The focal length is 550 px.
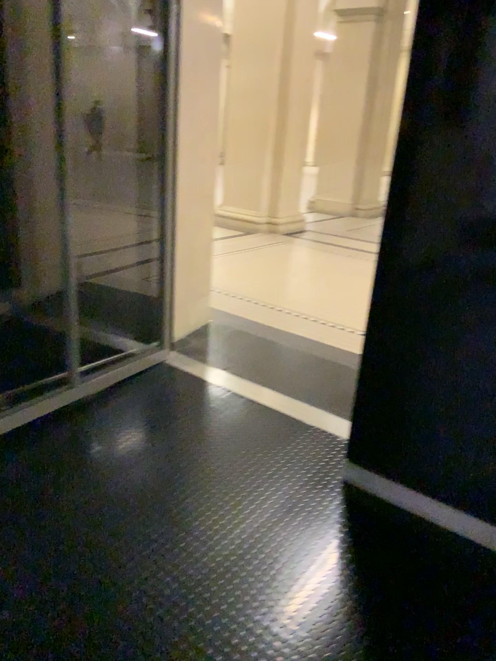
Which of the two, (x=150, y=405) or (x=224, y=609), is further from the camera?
(x=150, y=405)

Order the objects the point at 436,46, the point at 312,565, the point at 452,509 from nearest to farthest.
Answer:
the point at 436,46
the point at 312,565
the point at 452,509

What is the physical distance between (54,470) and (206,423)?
736mm

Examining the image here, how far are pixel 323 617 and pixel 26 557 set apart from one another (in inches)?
39.6

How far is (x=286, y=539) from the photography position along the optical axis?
1990mm

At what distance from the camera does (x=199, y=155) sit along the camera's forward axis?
11.0ft

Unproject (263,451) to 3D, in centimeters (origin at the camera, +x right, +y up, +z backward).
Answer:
(7, -58, -248)

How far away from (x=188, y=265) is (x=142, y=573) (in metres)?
2.11

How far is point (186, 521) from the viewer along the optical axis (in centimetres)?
206

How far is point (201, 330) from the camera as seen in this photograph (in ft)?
12.5

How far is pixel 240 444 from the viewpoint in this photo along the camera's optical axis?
253 cm

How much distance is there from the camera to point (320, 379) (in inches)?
125

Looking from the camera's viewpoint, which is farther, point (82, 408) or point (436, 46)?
point (82, 408)

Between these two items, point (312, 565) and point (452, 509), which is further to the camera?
point (452, 509)

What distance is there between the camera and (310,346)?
3643 millimetres

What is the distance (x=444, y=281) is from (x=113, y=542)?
1466mm

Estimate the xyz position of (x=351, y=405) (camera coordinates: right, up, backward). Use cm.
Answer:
(43, -34, -228)

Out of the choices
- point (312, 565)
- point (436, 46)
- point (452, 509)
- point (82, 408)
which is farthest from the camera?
point (82, 408)

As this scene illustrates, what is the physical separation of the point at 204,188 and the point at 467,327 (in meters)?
2.11

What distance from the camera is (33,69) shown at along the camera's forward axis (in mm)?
2258

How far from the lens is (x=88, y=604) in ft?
5.58

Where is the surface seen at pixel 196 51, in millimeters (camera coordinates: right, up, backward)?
(-286, 1531, -3098)

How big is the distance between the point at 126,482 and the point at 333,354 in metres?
1.72
